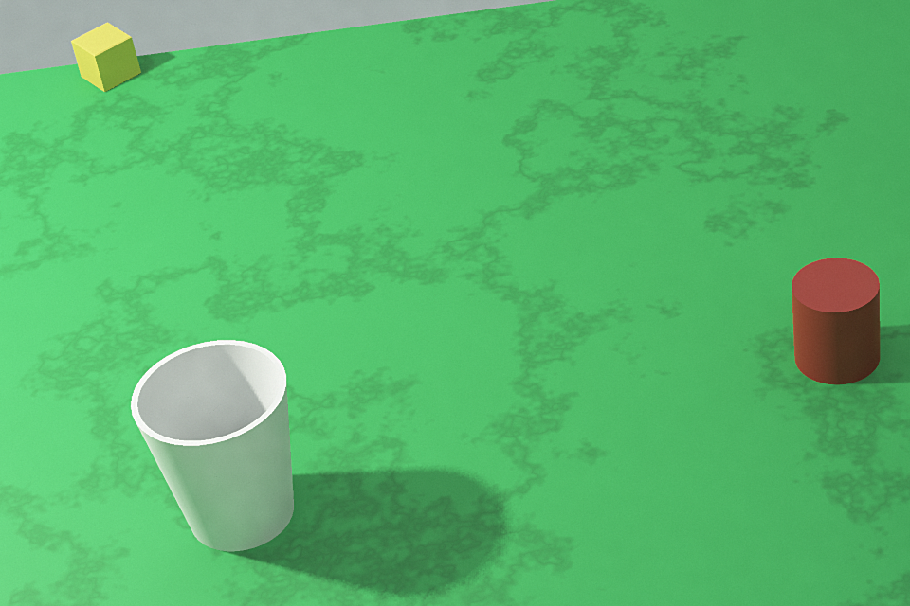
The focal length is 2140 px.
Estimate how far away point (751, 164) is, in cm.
120.5
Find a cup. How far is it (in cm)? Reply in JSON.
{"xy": [235, 468], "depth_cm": 97.7}
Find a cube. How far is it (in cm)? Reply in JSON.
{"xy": [106, 57], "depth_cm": 134.5}
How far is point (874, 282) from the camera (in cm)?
103.9
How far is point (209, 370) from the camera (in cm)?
102.3
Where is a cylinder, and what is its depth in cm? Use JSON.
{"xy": [836, 320], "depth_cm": 102.8}
